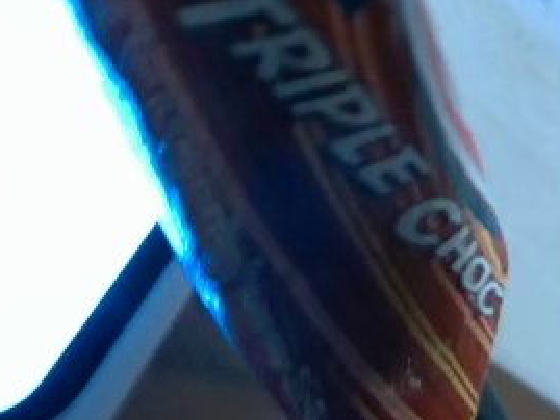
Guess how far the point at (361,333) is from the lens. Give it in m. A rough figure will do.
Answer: Approximately 0.07 m
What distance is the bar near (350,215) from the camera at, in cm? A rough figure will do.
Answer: Approximately 6 cm
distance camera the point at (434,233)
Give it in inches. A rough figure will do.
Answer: Approximately 3 in
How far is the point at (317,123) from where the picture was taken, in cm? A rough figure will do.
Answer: Approximately 6 cm
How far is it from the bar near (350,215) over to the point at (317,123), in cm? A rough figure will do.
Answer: Approximately 1 cm
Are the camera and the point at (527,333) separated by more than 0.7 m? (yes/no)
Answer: No
